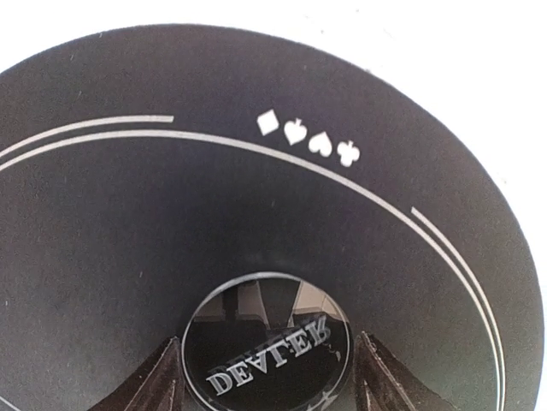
[request] Camera-to-glossy disc lettered DEALER at (267,343) range?
[1] 22.5 centimeters
[2] 14.3 centimeters
[3] 9.1 centimeters
[4] 5.8 centimeters
[reply] 3
[request] distance from camera to the spot at (52,236)?
[1] 9.2 centimeters
[2] 14.3 centimeters
[3] 5.9 centimeters
[reply] 1
[request] quick check: the spot at (346,72) or the spot at (312,384) closer to cam?
[1] the spot at (312,384)
[2] the spot at (346,72)
[reply] 1
